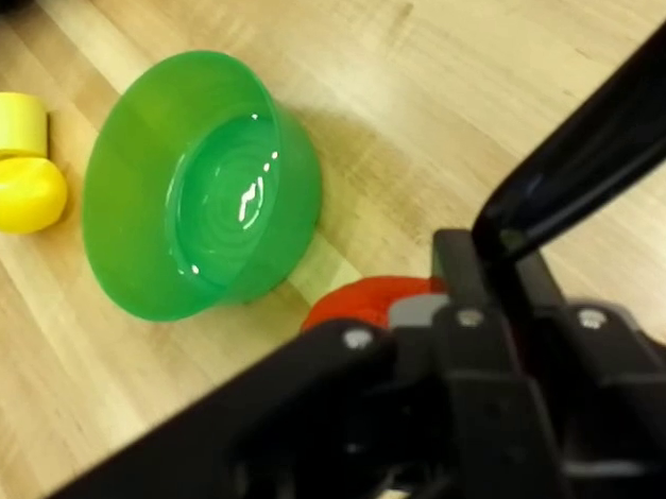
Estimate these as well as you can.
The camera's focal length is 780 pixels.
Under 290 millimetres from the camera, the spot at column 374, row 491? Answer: yes
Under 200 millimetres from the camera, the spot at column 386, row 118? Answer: no
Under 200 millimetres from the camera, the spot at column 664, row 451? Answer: yes
